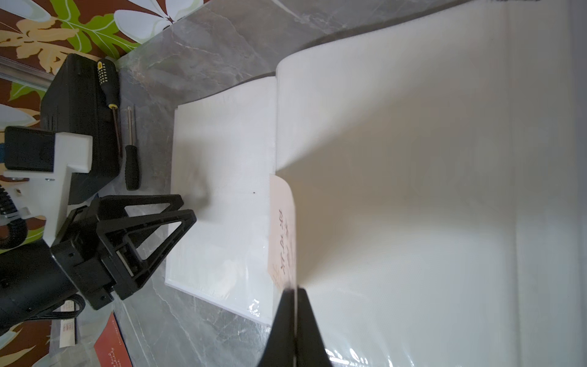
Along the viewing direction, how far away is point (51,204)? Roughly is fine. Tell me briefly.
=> 171 millimeters, roughly.
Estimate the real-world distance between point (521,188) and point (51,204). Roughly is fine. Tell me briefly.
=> It comes to 347 millimeters.
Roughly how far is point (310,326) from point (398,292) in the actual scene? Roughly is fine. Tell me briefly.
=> Roughly 117 millimeters in a straight line.
